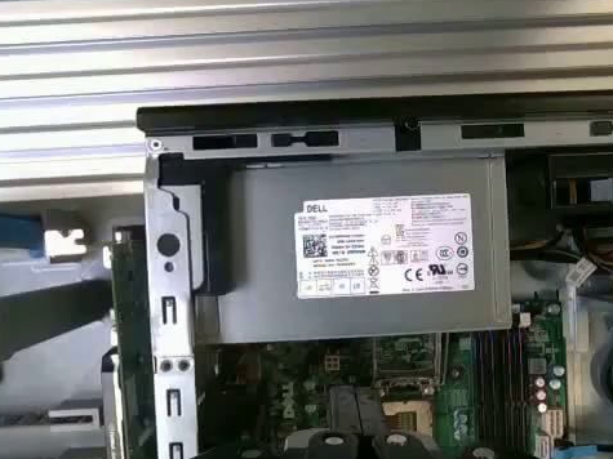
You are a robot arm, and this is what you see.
1. Give the depth of pixel x=519, y=258 relative to the camera.
1: 76.7cm
2: 160.5cm
3: 36.6cm
3
2. Less than 20cm between the lens and pixel x=267, y=353?
1: No
2: Yes
1
3. How far away does pixel x=541, y=221 sit from the point where this was shot?
1: 36.9cm
2: 69.0cm
3: 19.8cm
4: 128.9cm
1
4. Which is closer to where the photo was taken from, pixel x=67, y=36 or pixel x=307, y=219?
1: pixel x=307, y=219
2: pixel x=67, y=36
1
5. Pick the farther one: pixel x=40, y=29 or pixel x=583, y=249.
1: pixel x=583, y=249
2: pixel x=40, y=29
2
